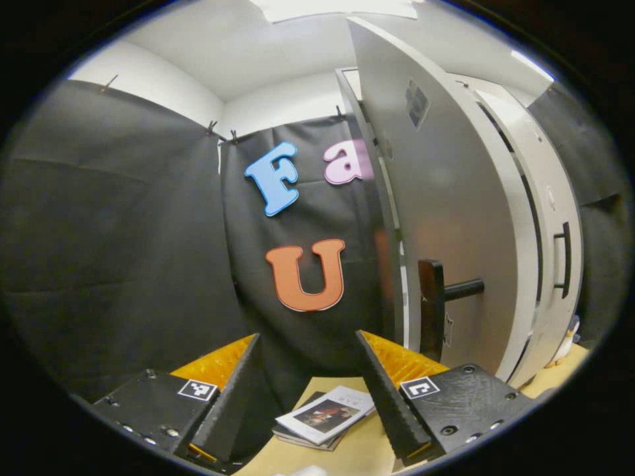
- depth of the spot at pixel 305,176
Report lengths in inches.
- 34.3 in.
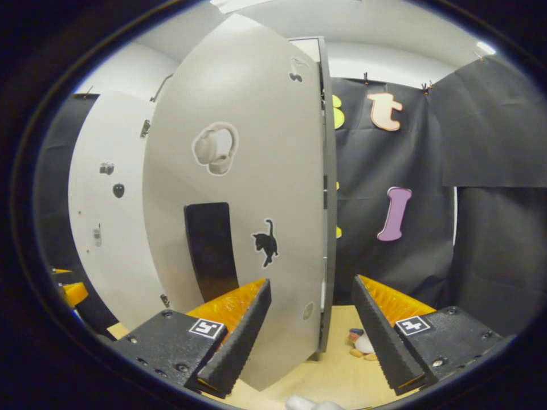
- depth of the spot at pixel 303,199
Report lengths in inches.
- 9.8 in.
